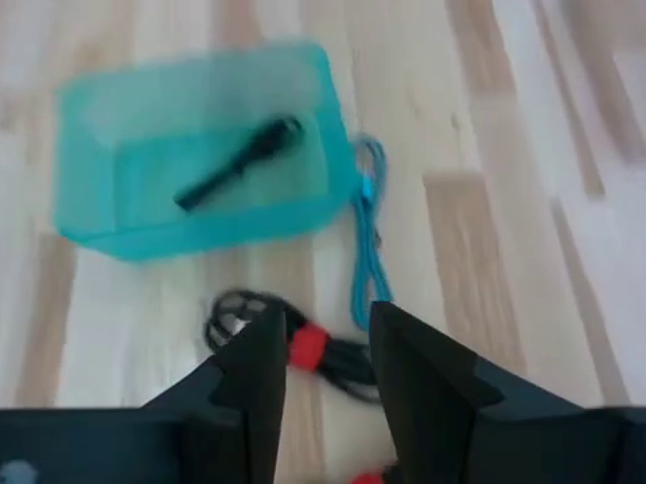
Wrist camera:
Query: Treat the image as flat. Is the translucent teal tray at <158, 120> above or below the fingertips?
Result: above
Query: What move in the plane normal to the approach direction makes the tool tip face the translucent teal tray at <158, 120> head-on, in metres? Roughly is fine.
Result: left: 0.12 and up: 0.03
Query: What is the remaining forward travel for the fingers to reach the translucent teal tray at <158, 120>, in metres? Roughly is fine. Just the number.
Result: 0.28
